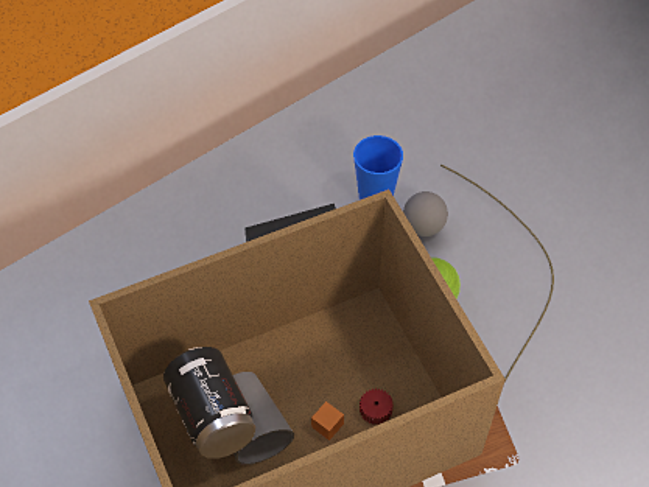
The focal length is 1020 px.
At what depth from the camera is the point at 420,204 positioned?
1.494 metres

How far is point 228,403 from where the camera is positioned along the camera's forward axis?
4.022 ft

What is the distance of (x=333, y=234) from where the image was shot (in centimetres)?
132.2

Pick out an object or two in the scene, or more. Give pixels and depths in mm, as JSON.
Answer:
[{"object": "cup", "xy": [377, 161], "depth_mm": 1551}, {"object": "jar", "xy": [209, 402], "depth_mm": 1225}, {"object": "ball", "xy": [427, 213], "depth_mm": 1490}, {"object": "gear", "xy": [375, 406], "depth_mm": 1355}]

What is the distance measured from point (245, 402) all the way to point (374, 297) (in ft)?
1.002

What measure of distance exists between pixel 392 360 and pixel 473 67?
57.8 cm

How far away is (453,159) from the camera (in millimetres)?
1625

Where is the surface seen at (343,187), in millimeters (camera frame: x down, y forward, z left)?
(-87, 1595, -29)

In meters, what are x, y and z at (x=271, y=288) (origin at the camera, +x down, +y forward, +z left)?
(0.060, 1.360, 0.070)

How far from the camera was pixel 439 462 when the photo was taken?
1293 mm

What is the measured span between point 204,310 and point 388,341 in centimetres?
27.2

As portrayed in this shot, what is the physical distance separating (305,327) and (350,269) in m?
0.111

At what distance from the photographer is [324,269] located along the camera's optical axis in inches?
54.37

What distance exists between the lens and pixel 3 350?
56.48 inches

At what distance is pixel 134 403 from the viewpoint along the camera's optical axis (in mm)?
1145
